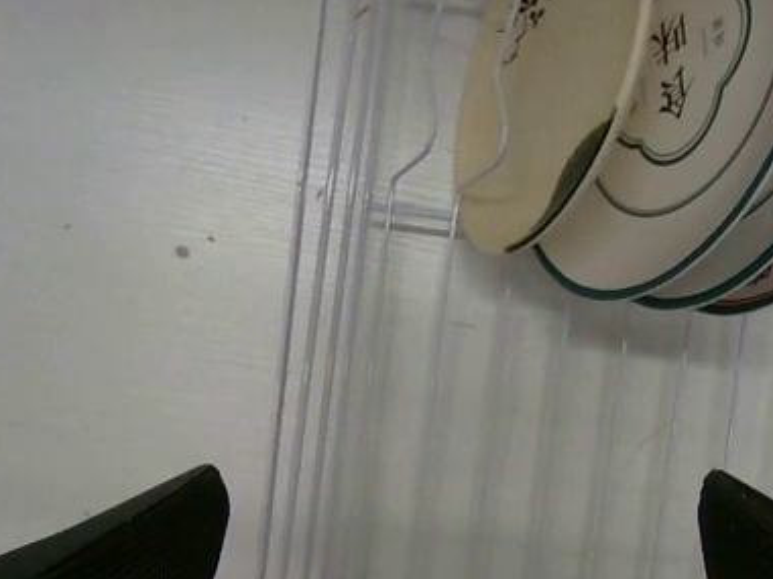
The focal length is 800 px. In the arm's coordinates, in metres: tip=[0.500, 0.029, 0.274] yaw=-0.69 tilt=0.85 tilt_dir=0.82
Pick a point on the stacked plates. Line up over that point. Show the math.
Stacked plates: at (721, 104)
Where the gripper would land: (447, 411)
Gap right in the picture ≈ 0.097 m
Gap up in the picture ≈ 0.119 m
Picture right, in the arm's axes = (cos(yaw), sin(yaw)) = (cos(-0.69), sin(-0.69)) = (0.771, -0.637)
Picture up, in the arm's axes = (-sin(yaw), cos(yaw)) = (0.637, 0.771)
Move = gap right × picture right + gap up × picture up = 0.097 × (0.771, -0.637) + 0.119 × (0.637, 0.771) = (0.151, 0.030) m
Target = tip + move = (0.500, 0.029) + (0.151, 0.030) = (0.651, 0.059) m
Distance to move = √(0.151² + 0.030²) = 0.154 m
Lined up to begin with (within 0.02 m)? 0.154 ≥ 0.02, so no
